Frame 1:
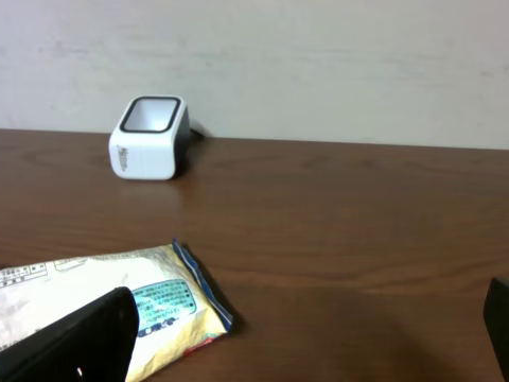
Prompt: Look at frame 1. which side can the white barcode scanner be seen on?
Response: Left.

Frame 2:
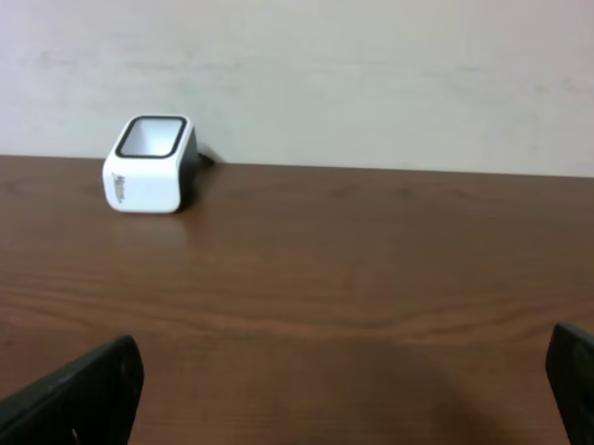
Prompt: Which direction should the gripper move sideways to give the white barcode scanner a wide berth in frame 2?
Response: Right.

